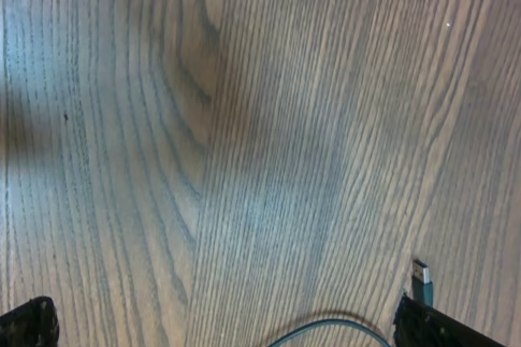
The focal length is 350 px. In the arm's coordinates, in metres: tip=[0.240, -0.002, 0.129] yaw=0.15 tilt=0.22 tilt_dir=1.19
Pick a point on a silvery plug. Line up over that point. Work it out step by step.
Silvery plug: pixel (421, 282)
Going straight down, the gripper lands at: (205, 188)
Gap right in the picture ≈ 0.160 m
Gap up in the picture ≈ -0.072 m
Picture right, in the arm's axes = (cos(yaw), sin(yaw)) = (cos(0.15), sin(0.15)) = (0.989, 0.149)
Picture up, in the arm's axes = (-sin(yaw), cos(yaw)) = (-0.149, 0.989)
Move = gap right * picture right + gap up * picture up = 0.160 * (0.989, 0.149) + (-0.072) * (-0.149, 0.989) = (0.169, -0.047) m
Goal = tip + move = (0.240, -0.002) + (0.169, -0.047) = (0.409, -0.049) m
Length of the move = sqrt(0.169^2 + (-0.047)^2) = 0.175 m
Lined up before moving (within 0.02 m)? 0.175 >= 0.02, so no
